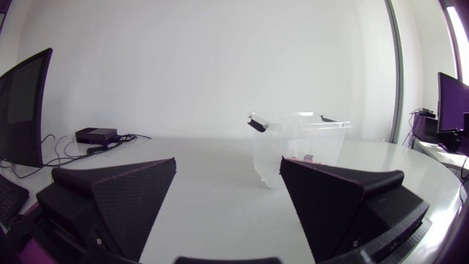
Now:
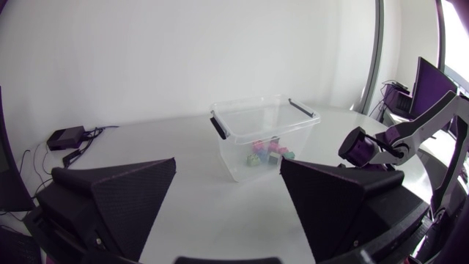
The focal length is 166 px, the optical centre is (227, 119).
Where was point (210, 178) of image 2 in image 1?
[241, 184]
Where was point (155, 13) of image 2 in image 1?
[202, 38]
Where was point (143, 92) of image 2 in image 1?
[183, 109]
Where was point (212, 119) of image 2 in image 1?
[251, 121]
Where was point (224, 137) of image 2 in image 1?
[263, 129]
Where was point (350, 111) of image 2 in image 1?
[382, 142]
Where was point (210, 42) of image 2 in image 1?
[250, 69]
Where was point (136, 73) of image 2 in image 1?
[179, 90]
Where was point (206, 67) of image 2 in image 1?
[244, 93]
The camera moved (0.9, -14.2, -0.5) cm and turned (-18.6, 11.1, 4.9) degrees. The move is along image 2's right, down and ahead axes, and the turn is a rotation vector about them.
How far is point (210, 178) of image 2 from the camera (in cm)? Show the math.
Same point in image 1: (241, 184)
Lens distortion: small
With the camera's turn undone = (241, 184) rotated by (18.6, -11.1, -4.9) degrees = (212, 127)
Parallax in y = 127 - 178 = -51 px
Pixels from centre = 127 - 119 = 8 px
Depth = (focal length × move down - pixels from centre × move ahead) / parallax = (166 × (-14.2) - 8 × (-0.5)) / (-51) = (-2357.2 - (-4)) / (-51) = -2353.2 / (-51) = 46.1 cm
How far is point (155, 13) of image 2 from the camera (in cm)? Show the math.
Same point in image 1: (202, 38)
Lens distortion: too large to triangulate
Depth by eye ≈ 53.0 cm
